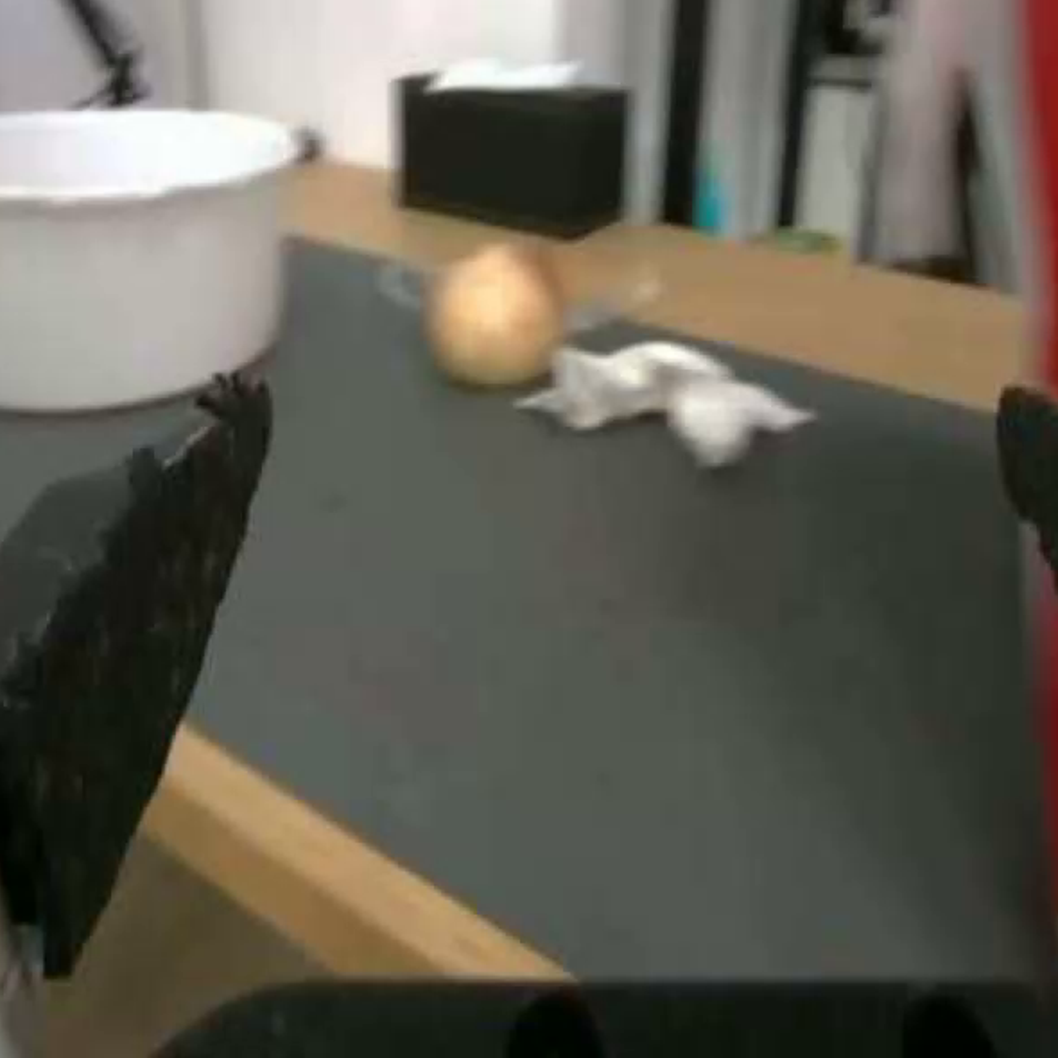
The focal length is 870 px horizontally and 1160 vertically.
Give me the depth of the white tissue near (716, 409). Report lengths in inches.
Looks like 17.7 inches.
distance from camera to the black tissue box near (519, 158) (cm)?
It's roughly 82.1 centimetres from the lens.
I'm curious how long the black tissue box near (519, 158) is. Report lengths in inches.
8.9 inches, roughly.
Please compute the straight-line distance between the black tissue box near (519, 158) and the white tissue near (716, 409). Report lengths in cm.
Estimated: 42.8 centimetres.
